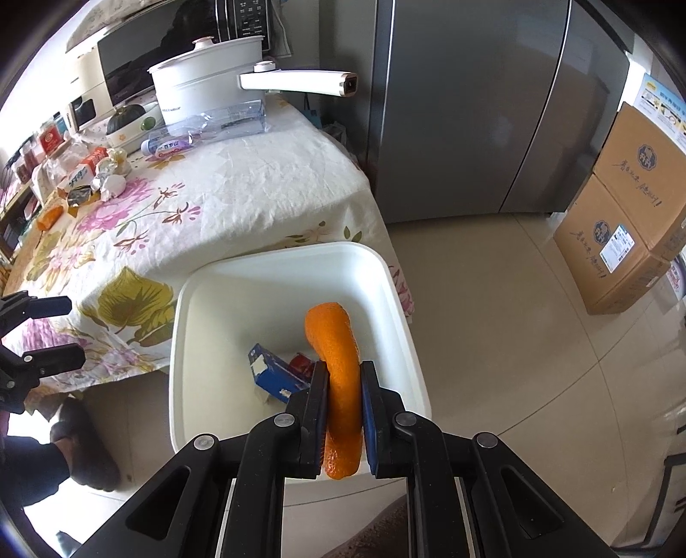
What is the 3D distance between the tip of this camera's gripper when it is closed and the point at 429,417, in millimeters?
107

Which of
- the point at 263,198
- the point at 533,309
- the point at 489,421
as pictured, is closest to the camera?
the point at 263,198

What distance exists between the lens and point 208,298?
0.277 m

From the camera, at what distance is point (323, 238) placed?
281 millimetres

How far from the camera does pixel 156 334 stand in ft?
0.922

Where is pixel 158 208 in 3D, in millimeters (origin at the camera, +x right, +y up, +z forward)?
(-227, 113, 249)

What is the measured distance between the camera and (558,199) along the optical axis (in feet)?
2.143

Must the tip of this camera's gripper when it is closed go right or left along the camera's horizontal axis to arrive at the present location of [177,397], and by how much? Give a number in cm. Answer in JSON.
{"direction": "left", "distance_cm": 15.3}

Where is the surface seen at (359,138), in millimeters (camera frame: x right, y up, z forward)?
(32, 363, 507)

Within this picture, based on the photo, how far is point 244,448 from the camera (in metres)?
0.064

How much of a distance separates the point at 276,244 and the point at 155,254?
128 mm

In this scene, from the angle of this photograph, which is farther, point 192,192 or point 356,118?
point 356,118

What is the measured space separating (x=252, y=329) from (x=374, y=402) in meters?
0.316

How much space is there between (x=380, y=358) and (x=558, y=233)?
842 millimetres

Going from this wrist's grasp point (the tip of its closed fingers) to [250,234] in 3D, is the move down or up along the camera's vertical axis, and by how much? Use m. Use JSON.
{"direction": "up", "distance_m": 0.101}

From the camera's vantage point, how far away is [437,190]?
1.754ft

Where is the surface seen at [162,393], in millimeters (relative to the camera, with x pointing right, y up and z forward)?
(-376, -189, 426)

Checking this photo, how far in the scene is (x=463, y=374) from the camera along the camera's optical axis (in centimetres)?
46.9

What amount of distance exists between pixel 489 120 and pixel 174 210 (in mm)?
576

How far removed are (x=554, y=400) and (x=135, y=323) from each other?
78.4 centimetres

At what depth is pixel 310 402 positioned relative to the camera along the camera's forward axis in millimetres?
89

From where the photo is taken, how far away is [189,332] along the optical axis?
239 millimetres

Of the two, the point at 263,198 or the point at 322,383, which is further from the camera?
the point at 263,198

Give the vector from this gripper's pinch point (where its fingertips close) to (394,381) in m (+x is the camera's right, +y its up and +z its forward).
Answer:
(0.048, -0.042, 0.121)

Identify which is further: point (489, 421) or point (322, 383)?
point (489, 421)

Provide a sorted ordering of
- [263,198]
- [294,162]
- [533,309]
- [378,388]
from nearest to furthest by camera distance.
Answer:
[378,388]
[263,198]
[294,162]
[533,309]

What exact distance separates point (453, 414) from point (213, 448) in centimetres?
47.0
